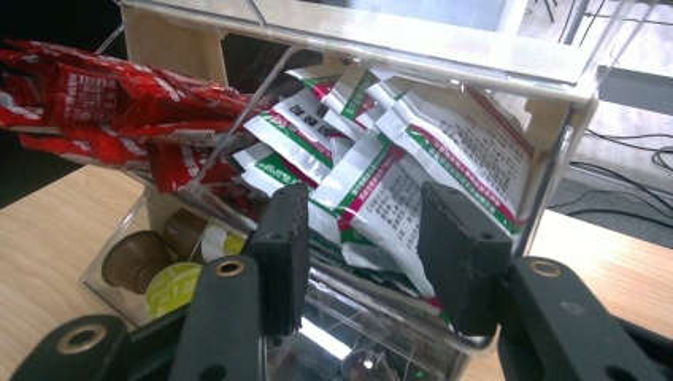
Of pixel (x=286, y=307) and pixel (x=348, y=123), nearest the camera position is pixel (x=286, y=307).
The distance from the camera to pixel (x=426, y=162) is 13.5cm.
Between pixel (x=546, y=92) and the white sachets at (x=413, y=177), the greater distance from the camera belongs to the white sachets at (x=413, y=177).
